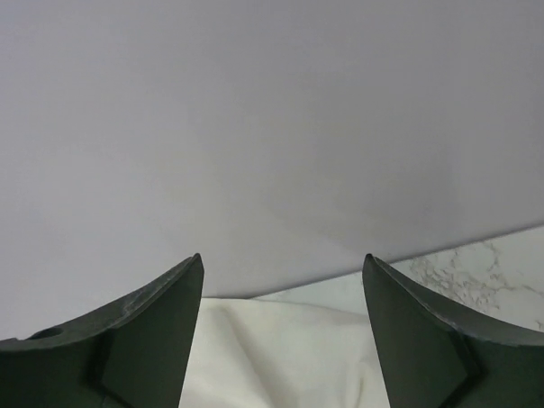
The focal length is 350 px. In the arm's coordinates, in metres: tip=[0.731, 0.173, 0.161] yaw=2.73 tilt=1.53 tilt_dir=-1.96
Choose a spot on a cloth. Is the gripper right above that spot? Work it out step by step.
Cloth: at (275, 367)
Where the gripper would land: (365, 346)
Error right in the image ≈ -0.070 m
Error up in the image ≈ -0.003 m
Image right, in the arm's axes = (cos(yaw), sin(yaw)) = (cos(2.73), sin(2.73)) = (-0.916, 0.400)
Image up, in the arm's axes = (-sin(yaw), cos(yaw)) = (-0.400, -0.916)
Move = error right × image right + error up × image up = -0.070 × (-0.916, 0.400) + (-0.003) × (-0.400, -0.916) = (0.065, -0.025) m
Target = tip + move = (0.731, 0.173) + (0.065, -0.025) = (0.796, 0.148) m
Distance to move = √(0.065² + (-0.025)²) = 0.070 m
Lined up (within 0.02 m)? 0.070 ≥ 0.02, so no
